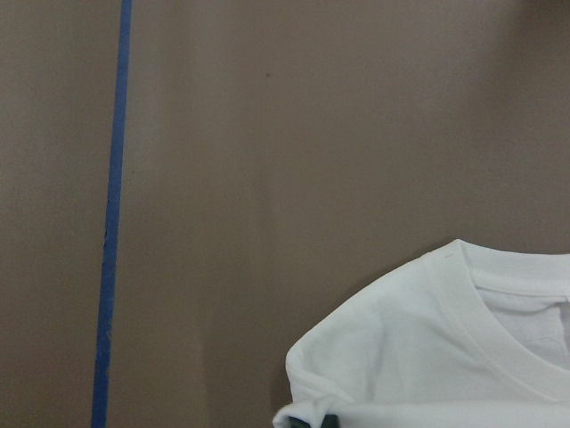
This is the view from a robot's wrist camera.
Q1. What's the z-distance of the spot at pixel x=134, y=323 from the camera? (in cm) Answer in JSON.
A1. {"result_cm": 28.2}

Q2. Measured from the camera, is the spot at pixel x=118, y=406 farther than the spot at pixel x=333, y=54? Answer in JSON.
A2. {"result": false}

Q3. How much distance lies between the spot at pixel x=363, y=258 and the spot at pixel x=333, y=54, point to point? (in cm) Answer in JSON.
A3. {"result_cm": 16.7}

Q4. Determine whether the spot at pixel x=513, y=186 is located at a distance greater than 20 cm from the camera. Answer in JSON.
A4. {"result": true}

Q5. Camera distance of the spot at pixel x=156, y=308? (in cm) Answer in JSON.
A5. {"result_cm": 28.4}

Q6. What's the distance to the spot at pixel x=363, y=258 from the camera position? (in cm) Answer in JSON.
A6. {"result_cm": 28.3}

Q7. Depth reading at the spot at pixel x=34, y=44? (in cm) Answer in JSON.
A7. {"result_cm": 35.8}

